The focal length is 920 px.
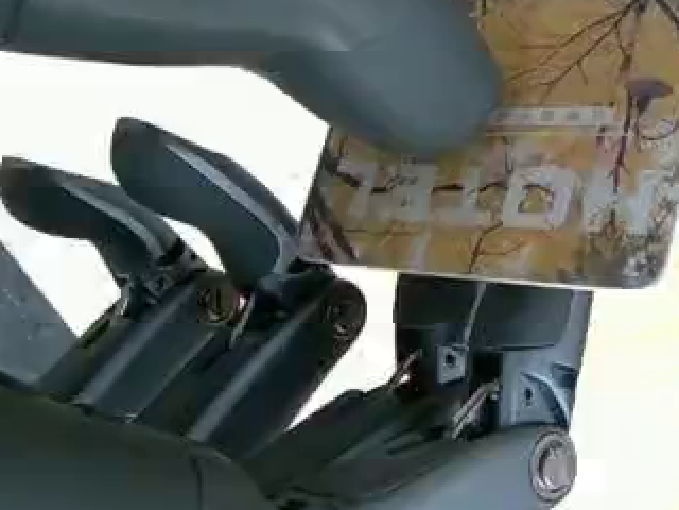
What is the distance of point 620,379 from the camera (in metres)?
0.30

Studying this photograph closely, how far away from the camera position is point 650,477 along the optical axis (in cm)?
33.7

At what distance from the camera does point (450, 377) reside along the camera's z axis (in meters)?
0.13

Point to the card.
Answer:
(554, 41)

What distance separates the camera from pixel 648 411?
12.39 inches

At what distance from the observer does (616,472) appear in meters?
0.34

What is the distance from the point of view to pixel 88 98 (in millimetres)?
243

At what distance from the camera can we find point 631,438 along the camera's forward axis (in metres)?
0.32
